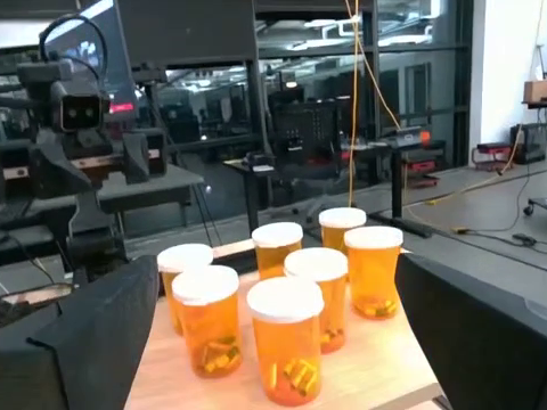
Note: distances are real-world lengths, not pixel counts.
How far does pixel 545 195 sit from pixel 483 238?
1.437 metres

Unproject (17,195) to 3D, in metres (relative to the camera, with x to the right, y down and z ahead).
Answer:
(-0.254, -0.010, 0.349)

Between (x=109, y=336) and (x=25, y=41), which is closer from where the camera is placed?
(x=109, y=336)

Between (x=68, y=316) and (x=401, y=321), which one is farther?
(x=401, y=321)

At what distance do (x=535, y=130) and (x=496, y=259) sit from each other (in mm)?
3110

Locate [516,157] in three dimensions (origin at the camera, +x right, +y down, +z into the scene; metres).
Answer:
(3.123, -0.611, 4.975)

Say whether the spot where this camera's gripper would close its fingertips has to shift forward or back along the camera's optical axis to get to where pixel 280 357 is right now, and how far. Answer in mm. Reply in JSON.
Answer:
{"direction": "forward", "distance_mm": 111}

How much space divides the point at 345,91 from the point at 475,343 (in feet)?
13.626

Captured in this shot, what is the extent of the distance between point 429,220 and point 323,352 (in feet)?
11.464

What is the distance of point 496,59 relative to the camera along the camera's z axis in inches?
179.01

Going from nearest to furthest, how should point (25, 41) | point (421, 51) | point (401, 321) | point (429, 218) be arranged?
1. point (401, 321)
2. point (25, 41)
3. point (429, 218)
4. point (421, 51)

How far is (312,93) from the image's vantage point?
3876mm

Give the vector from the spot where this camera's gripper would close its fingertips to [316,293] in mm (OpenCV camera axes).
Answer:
(23, 35, 119)

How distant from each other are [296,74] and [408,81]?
157.5 cm

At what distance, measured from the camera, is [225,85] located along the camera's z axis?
3561 mm

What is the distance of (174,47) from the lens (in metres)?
2.854

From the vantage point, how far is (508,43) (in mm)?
4525

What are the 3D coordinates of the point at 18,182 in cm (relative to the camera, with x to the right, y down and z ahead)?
(-25.2, -2.2, 34.7)

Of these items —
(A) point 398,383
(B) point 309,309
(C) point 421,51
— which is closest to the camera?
(B) point 309,309

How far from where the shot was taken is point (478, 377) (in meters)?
0.078

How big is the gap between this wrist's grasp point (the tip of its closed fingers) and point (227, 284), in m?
0.152

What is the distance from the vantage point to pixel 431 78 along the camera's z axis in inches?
182.62

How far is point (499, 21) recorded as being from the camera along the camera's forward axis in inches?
173.82

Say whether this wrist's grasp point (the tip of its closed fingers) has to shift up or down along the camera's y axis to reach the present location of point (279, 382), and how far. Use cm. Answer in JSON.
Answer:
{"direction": "down", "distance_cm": 9.0}

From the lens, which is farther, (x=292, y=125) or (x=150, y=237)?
(x=150, y=237)

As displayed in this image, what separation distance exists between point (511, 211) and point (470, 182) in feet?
3.586

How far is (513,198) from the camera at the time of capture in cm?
387.1
